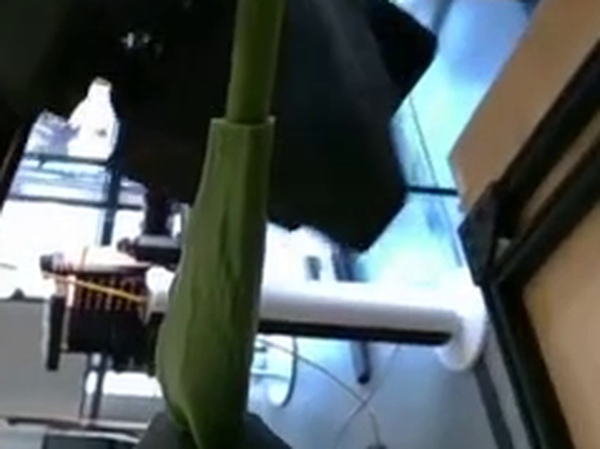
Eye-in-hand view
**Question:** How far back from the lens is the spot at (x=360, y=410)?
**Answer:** Roughly 304 cm from the viewpoint.

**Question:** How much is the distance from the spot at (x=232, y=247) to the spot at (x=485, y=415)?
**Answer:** 230 cm

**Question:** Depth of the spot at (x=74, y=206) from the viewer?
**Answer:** Around 398 cm.

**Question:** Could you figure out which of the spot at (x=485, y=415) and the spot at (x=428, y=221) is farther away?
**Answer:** The spot at (x=428, y=221) lies farther out.

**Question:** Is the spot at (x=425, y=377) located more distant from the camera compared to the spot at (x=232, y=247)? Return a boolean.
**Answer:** True

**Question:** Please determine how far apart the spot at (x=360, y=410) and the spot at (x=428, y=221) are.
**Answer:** I get 80 cm.

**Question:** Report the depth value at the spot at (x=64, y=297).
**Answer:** 233 cm or so.

